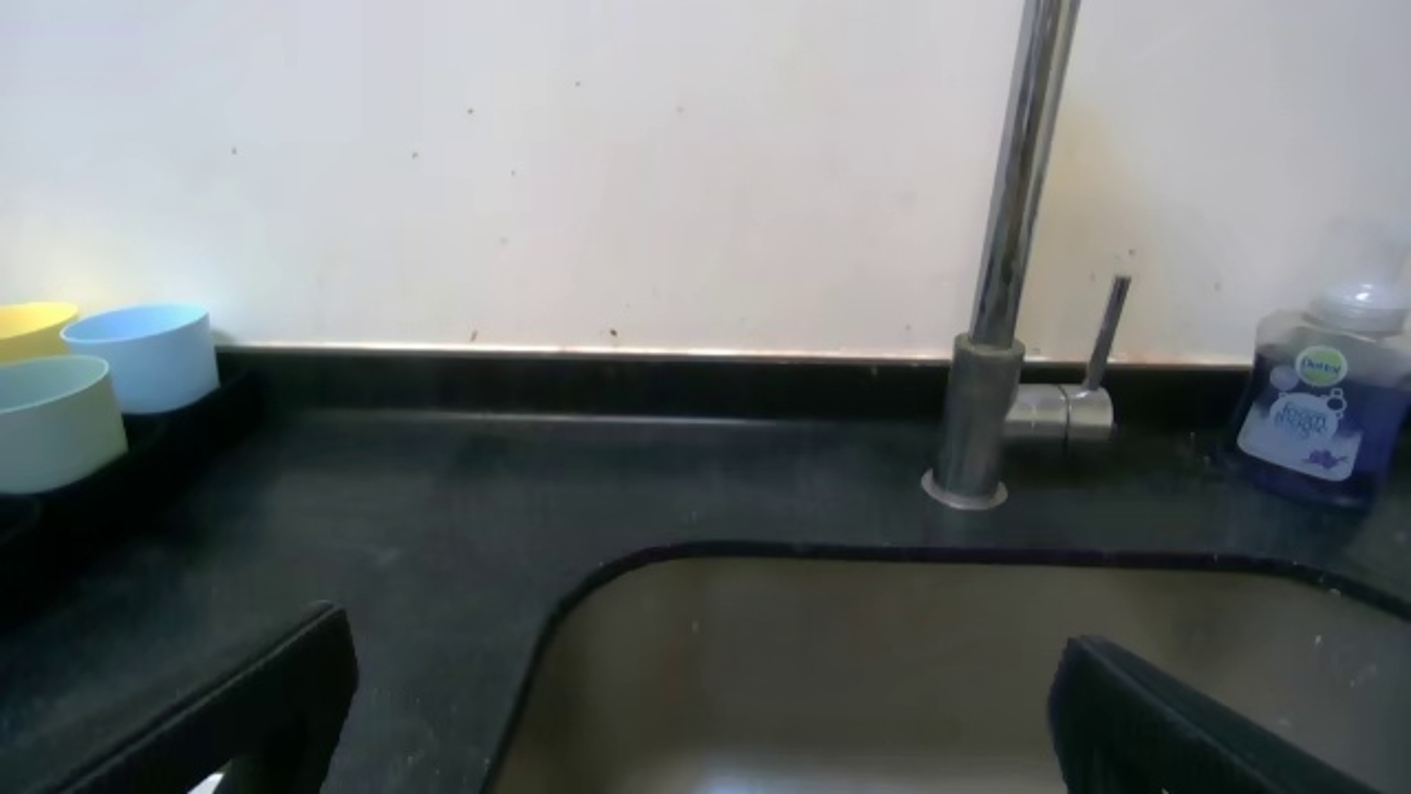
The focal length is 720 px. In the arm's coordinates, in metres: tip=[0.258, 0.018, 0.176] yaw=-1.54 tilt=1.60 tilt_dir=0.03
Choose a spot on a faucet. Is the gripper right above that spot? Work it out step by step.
Faucet: at (1004, 263)
Going straight down, the gripper lands: below the image
Error right in the image ≈ 0.148 m
Error up in the image ≈ 0.297 m
Image right, in the arm's axes = (cos(yaw), sin(yaw)) = (cos(-1.54), sin(-1.54)) = (0.031, -1.000)
Image up, in the arm's axes = (-sin(yaw), cos(yaw)) = (1.000, 0.031)
Move = error right × image right + error up × image up = 0.148 × (0.031, -1.000) + 0.297 × (1.000, 0.031) = (0.302, -0.139) m
Goal = tip + move = (0.258, 0.018) + (0.302, -0.139) = (0.560, -0.121) m
Length of the move = √(0.302² + (-0.139)²) = 0.332 m
Lined up (within 0.02 m)? 0.332 ≥ 0.02, so no
